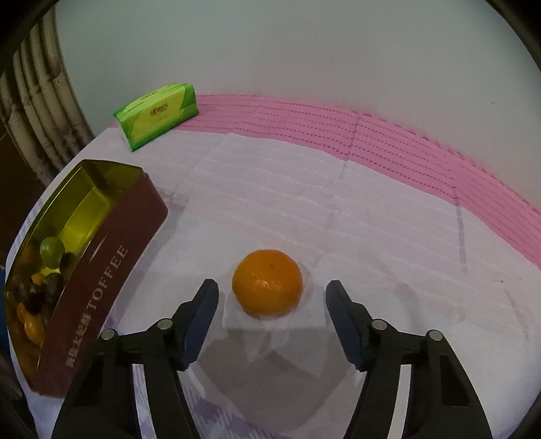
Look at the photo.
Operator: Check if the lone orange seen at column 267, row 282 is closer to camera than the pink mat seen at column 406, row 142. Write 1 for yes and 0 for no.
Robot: 1
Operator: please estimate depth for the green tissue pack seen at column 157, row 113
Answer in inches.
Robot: 9.9 in.
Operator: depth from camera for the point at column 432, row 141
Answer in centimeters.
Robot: 23.7 cm.
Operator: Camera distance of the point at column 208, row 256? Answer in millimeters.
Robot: 152 mm.
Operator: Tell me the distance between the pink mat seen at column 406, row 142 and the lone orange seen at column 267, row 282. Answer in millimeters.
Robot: 275 mm.
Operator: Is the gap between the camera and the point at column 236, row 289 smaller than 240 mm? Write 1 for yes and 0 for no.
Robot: 1
